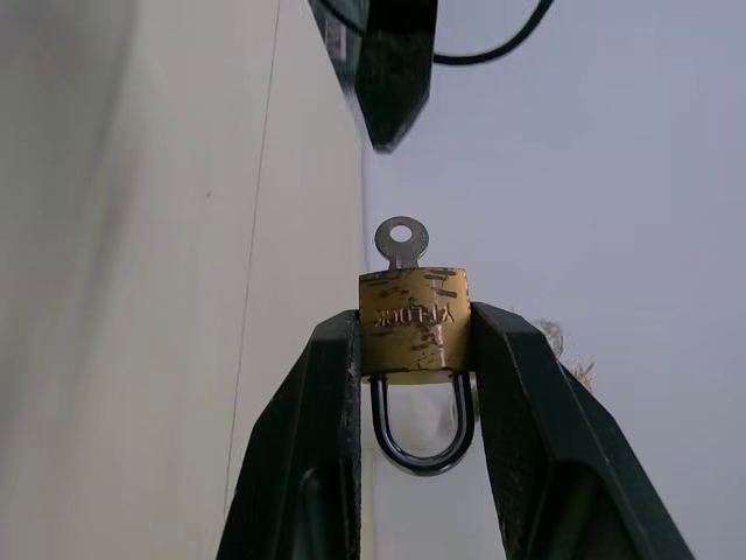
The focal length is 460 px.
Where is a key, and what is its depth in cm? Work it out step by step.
Pixel: (402, 242)
Opposite edges: (376, 245), (428, 239)
Size in pixels = sqrt((428 - 376)^2 + (245 - 239)^2) = 52 px
Real size: about 1.3 cm
Distance from the camera = focal length * real size / size in pixels = 460 * 1.3 / 52 = 11.5 cm
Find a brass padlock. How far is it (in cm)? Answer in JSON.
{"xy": [414, 322], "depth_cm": 9.4}
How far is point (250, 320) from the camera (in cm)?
34.7
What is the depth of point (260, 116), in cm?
42.8
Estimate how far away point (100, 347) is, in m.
0.213
